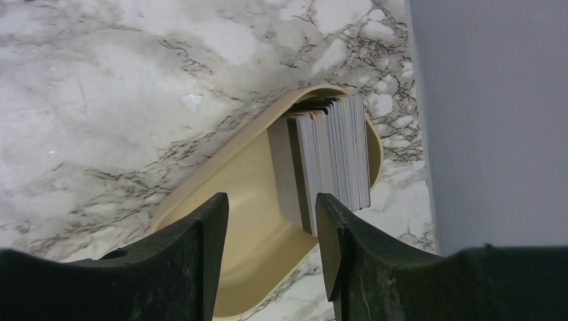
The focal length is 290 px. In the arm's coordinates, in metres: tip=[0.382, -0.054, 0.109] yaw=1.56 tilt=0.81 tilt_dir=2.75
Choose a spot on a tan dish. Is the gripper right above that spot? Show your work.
Tan dish: at (268, 245)
Spot straight below the gripper: (235, 170)
Offset right in the picture ≈ 0.027 m
Offset up in the picture ≈ -0.068 m
Picture right, in the arm's axes = (cos(yaw), sin(yaw)) = (cos(1.56), sin(1.56)) = (0.011, 1.000)
Picture up, in the arm's axes = (-sin(yaw), cos(yaw)) = (-1.000, 0.011)
Move = offset right · picture right + offset up · picture up = 0.027 · (0.011, 1.000) + (-0.068) · (-1.000, 0.011) = (0.068, 0.026) m
Target = tip + move = (0.382, -0.054) + (0.068, 0.026) = (0.450, -0.028) m
Length of the move = √(0.068² + 0.026²) = 0.073 m
Lined up (within 0.02 m)? 0.073 ≥ 0.02, so no
